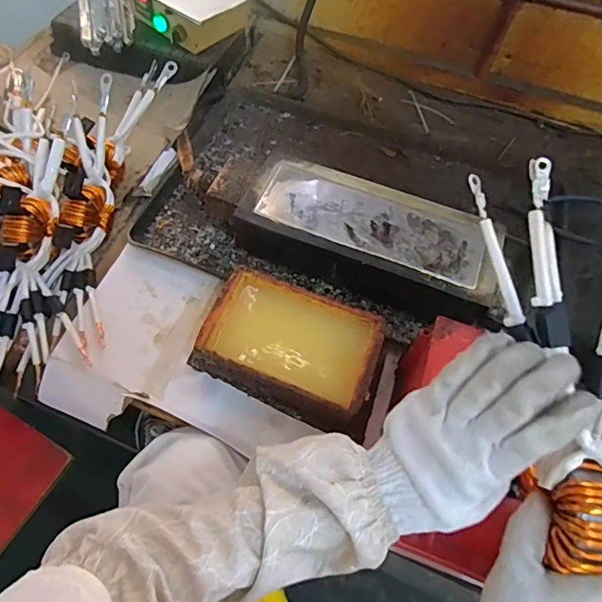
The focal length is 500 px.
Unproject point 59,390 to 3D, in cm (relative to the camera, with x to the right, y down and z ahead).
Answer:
(-30.0, 11.1, 60.1)

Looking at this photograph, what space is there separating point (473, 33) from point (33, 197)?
32.37 inches

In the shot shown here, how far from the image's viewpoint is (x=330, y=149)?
2.773 feet

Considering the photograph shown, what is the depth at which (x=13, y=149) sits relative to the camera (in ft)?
2.174

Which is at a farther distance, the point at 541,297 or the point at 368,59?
the point at 368,59

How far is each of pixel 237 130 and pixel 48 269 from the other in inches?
15.57

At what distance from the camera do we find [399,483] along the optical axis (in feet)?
1.214

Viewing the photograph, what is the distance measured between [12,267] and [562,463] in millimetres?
640

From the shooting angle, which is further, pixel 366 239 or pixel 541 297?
pixel 366 239

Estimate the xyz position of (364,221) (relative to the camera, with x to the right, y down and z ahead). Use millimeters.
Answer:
(84, -106, 667)

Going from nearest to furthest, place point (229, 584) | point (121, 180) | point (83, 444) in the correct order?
1. point (229, 584)
2. point (121, 180)
3. point (83, 444)

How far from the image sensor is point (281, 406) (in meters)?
0.605

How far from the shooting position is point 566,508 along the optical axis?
0.370 metres

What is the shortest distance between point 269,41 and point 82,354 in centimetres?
75.2

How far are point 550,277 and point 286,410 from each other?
34.0 centimetres

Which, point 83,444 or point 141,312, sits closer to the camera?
point 141,312

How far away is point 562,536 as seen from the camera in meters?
0.373

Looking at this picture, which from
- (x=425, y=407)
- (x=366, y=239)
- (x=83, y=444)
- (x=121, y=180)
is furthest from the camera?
(x=83, y=444)

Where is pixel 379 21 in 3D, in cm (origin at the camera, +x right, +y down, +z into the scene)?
(15.2, -54.5, 96.0)

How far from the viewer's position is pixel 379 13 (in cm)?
94.7

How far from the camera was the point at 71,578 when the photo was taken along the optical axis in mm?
305

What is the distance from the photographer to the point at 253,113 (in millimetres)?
872

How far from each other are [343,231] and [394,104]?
419 millimetres
